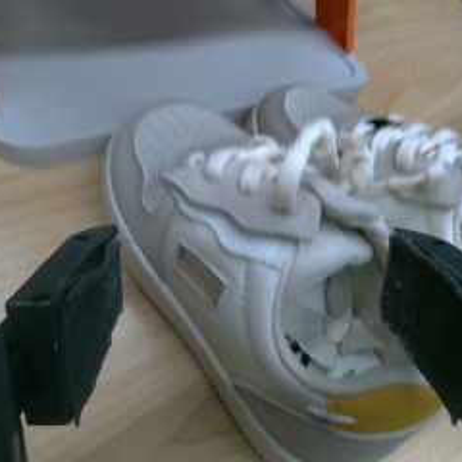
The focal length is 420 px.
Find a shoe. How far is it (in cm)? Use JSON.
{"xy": [253, 260], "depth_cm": 11.8}
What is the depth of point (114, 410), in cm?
14.1
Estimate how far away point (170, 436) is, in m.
0.141
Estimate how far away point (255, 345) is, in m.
0.114
